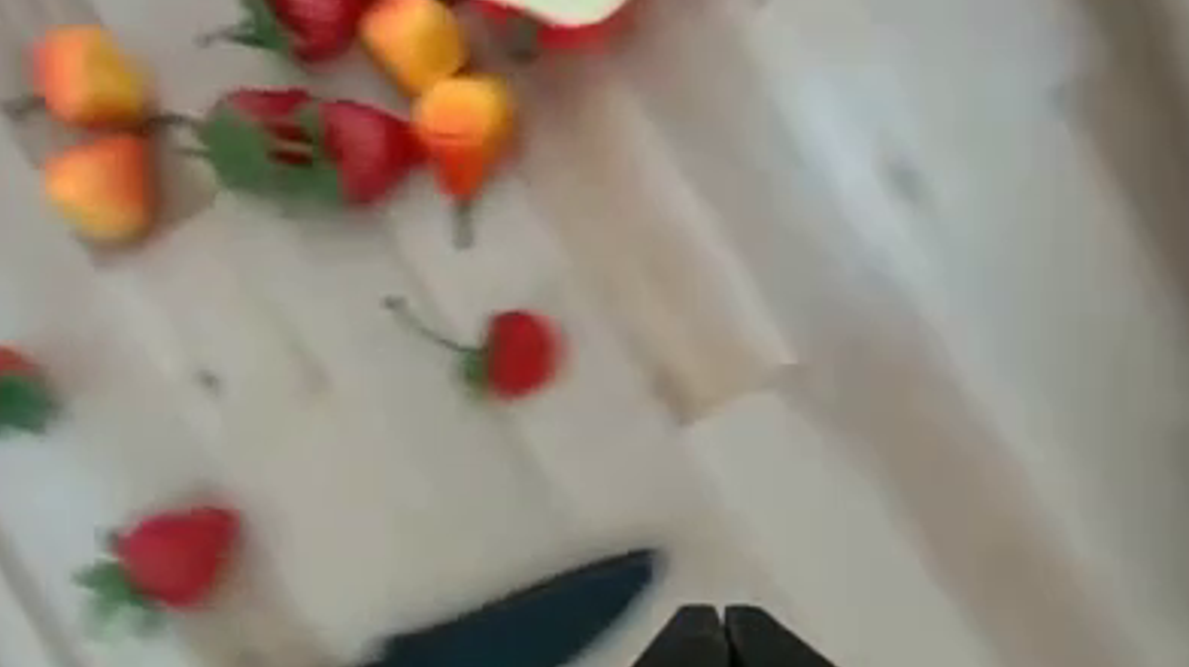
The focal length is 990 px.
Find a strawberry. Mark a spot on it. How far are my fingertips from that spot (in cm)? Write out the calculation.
Where the fingertips would meet: at (726, 646), depth ~ 10.9 cm
Strawberry: at (4, 395), depth ~ 31.1 cm
Ahead = object depth - fingertip depth = 31.1 - 10.9 = 20.2 cm
Right of the fingertips ~ -21.0 cm
Down from the fingertips ~ -4.5 cm
Distance = sqrt(ahead**2 + right**2 + down**2) = sqrt(20.2**2 + (-21.0)**2 + (-4.5)**2) = 29.5 cm
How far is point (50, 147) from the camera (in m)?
0.32
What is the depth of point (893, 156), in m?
0.30
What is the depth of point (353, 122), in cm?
28.9
